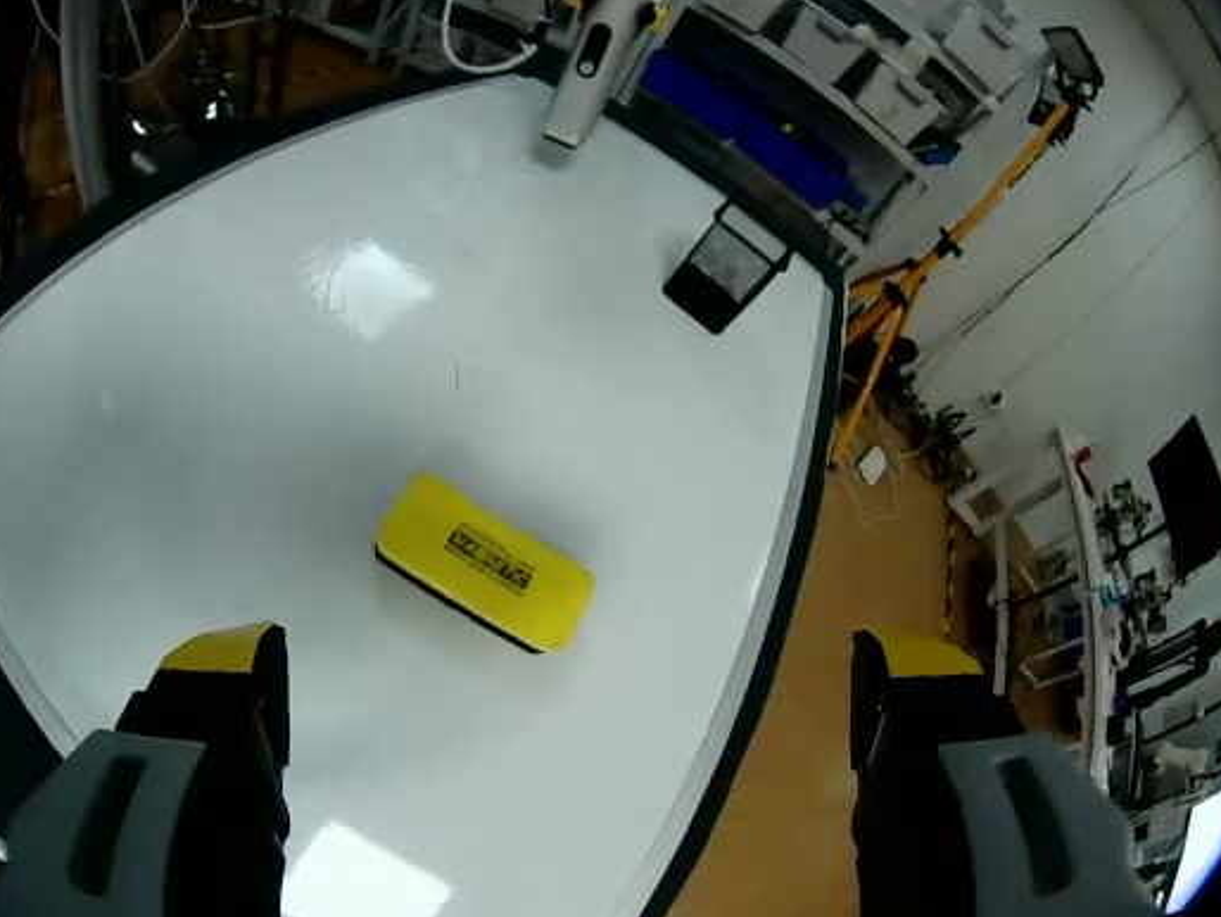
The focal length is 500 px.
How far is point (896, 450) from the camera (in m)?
1.960
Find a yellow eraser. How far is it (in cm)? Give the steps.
Location: (459, 552)
Edges: (392, 508), (575, 624)
Size in pixels = √((575 − 392)² + (624 − 508)²) = 217 px
Real size ≈ 10.8 cm
Depth = focal length × real size / size in pixels = 500 × 10.8 / 217 = 24.9 cm
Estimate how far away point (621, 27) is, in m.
0.339
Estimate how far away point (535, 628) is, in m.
0.228
